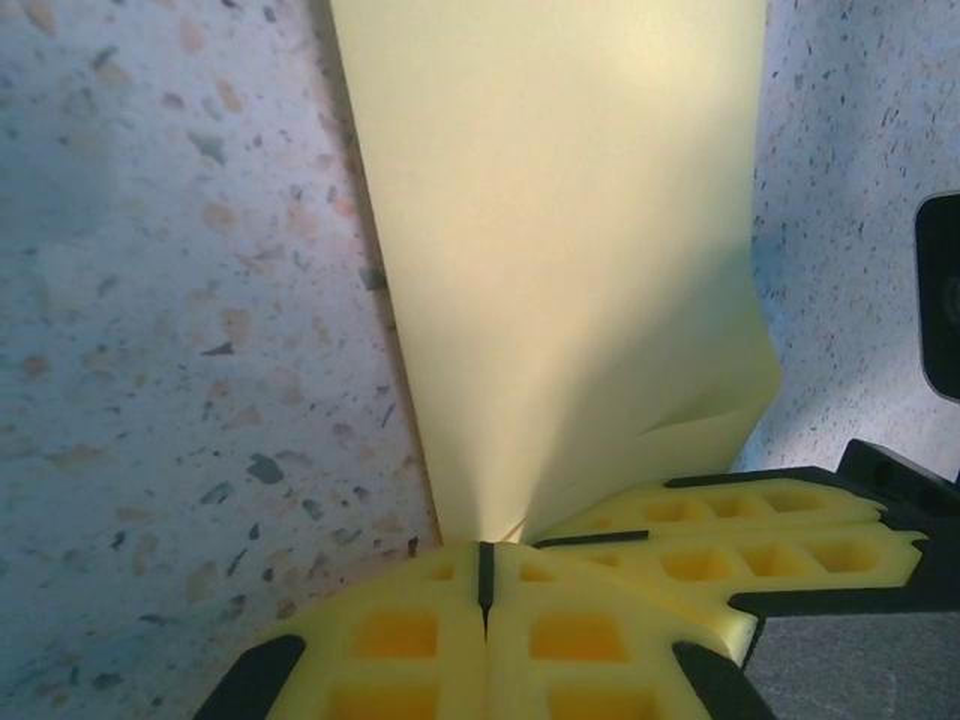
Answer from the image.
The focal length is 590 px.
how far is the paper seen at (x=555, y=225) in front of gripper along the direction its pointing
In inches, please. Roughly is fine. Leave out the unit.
1
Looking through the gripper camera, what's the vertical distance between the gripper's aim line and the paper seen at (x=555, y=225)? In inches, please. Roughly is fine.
up 2
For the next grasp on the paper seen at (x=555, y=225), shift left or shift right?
right
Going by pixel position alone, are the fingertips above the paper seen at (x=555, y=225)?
no
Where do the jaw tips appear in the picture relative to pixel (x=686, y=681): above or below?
above
